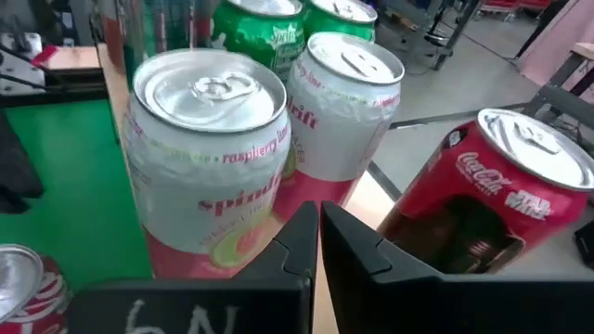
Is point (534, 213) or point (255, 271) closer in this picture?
point (255, 271)

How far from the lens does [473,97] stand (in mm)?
2943

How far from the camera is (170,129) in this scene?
0.095 metres

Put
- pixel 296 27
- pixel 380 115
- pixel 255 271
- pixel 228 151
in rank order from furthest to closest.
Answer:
pixel 296 27, pixel 380 115, pixel 228 151, pixel 255 271

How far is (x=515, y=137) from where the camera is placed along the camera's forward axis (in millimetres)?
132

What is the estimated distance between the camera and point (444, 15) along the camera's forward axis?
309.1cm

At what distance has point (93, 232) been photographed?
0.332 metres

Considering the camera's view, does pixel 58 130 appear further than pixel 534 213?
Yes

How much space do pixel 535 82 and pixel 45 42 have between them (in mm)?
4629

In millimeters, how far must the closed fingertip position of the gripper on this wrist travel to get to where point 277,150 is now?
29

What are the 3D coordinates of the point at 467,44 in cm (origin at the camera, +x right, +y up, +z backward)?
(237.5, 164.6, -413.8)

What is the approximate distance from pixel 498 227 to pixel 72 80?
0.596m

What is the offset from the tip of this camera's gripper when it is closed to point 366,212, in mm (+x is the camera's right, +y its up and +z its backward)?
(48, -22, -142)

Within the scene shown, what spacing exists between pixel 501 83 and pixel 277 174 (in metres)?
4.109

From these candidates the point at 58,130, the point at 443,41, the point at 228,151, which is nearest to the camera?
the point at 228,151

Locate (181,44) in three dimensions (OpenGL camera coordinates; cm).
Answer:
(-9.2, 9.7, -24.2)

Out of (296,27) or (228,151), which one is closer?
(228,151)

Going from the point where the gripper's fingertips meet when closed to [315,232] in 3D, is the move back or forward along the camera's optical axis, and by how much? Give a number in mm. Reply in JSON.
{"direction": "back", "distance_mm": 30}

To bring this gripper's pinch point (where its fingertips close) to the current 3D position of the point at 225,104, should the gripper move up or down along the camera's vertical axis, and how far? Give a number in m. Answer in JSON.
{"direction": "up", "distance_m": 0.039}

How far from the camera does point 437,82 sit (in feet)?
9.861

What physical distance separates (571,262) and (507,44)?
379.0 centimetres

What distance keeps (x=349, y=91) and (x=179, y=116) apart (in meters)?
0.083

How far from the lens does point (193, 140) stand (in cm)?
9.5

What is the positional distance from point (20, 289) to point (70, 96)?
38.9 cm

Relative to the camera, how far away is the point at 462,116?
259.2cm

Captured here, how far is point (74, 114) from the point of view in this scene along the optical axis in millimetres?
453

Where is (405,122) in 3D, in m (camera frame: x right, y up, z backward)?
(0.837, 0.322, -2.304)
